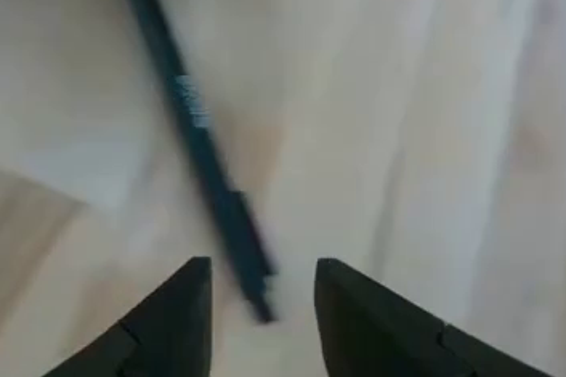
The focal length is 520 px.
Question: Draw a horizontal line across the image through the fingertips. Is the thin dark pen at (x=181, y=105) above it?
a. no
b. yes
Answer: b

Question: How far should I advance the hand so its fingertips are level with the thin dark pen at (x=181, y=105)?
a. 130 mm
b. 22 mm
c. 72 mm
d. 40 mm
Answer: c

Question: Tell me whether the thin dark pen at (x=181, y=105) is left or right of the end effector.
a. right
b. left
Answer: b

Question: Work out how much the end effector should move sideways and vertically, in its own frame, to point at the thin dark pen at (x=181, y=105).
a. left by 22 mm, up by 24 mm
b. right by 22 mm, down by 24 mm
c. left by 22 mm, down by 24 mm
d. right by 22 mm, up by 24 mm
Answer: a

